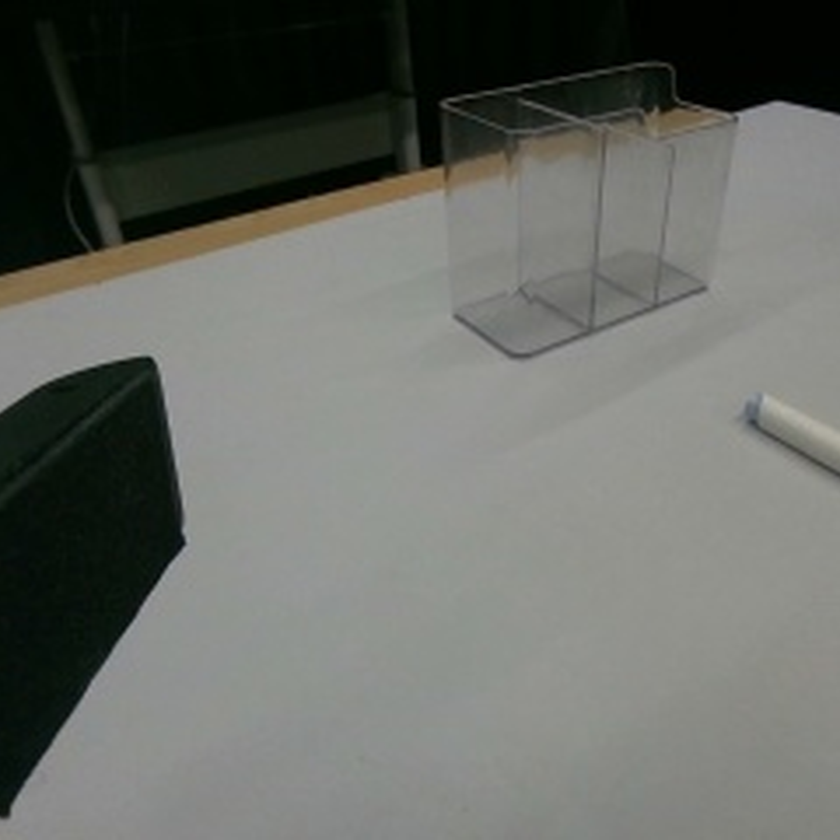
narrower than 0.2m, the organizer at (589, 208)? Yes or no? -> yes
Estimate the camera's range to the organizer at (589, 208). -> about 0.329m
